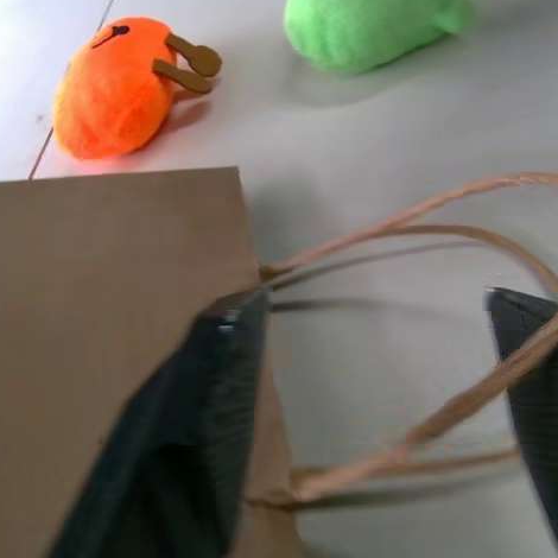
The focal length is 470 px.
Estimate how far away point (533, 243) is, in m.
0.147
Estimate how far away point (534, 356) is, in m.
0.074
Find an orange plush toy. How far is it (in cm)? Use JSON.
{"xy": [112, 107], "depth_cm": 23.0}
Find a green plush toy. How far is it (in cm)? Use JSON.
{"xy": [342, 29], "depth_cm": 21.2}
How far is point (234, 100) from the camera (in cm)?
25.3
